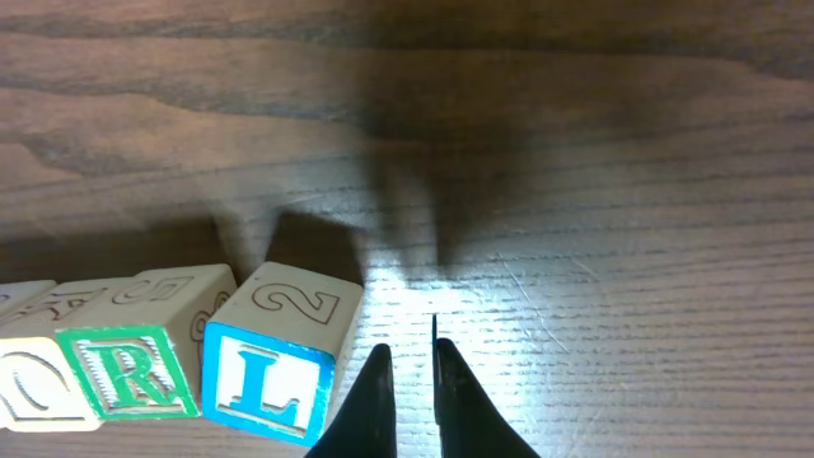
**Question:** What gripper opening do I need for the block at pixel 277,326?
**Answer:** 3.0 centimetres

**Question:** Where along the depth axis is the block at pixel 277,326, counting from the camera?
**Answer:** 9.3 centimetres

